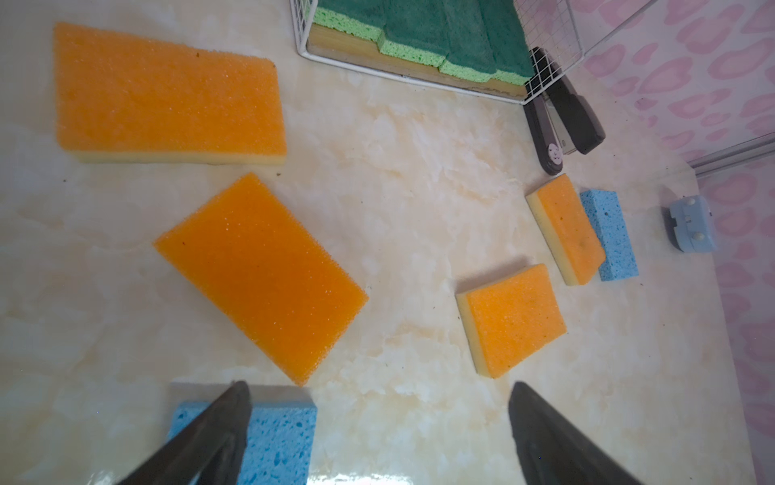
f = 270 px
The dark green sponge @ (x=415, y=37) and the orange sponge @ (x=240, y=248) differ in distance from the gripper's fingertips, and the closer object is the orange sponge.
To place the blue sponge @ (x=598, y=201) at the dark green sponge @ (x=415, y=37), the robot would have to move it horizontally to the left in the image.
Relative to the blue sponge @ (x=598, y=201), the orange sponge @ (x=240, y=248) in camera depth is closer.
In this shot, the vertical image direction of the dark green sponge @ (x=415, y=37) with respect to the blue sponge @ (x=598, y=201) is up.
